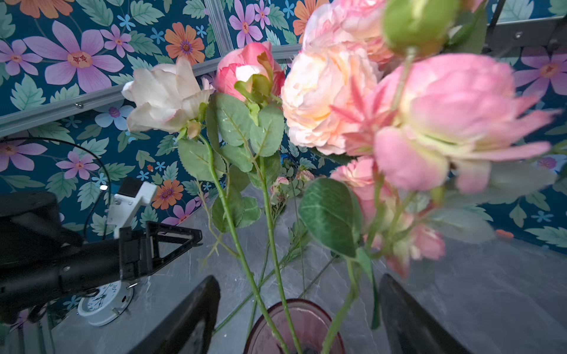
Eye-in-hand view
- range to the vase from gripper tips (cm): 16
- the pink rose seen at (x=239, y=65) side-to-side offset from the jaws (cm): left: 5
- fingers-to-pink rose seen at (x=239, y=65) vertical offset, gripper frame (cm): up: 9
- forward distance from fingertips along the tool axis to the pink rose seen at (x=239, y=65) (cm): 15
